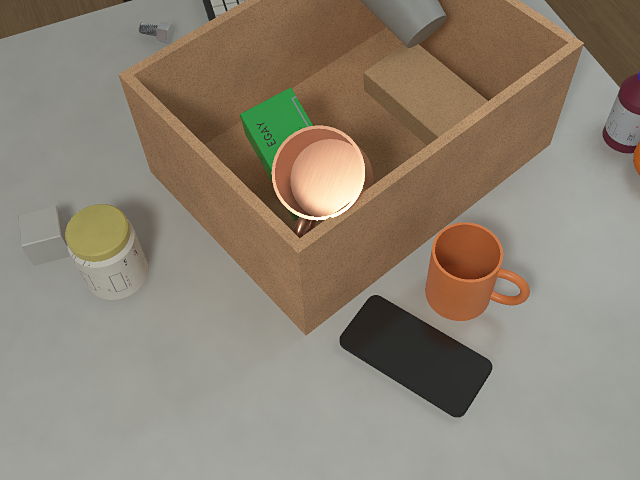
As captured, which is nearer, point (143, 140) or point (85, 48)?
point (143, 140)

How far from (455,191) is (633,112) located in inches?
9.47

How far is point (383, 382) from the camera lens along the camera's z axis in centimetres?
83.7

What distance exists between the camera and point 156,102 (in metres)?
0.83

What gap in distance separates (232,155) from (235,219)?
20.1 cm

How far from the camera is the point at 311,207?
0.82 m

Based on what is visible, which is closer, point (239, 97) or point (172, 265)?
point (172, 265)

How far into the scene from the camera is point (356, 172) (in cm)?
81.5

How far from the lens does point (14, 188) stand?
3.240 ft

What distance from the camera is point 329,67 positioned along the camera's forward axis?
1.08 meters

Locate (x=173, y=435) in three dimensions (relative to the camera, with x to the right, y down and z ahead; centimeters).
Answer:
(-14.9, 19.8, 81.2)

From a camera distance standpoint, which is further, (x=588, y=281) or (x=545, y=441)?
(x=588, y=281)

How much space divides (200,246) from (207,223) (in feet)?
0.10

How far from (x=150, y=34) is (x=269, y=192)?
1.056 feet

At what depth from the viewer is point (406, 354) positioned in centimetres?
84.4

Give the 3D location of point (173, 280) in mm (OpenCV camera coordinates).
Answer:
(-167, 46, 910)

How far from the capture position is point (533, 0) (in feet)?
3.76
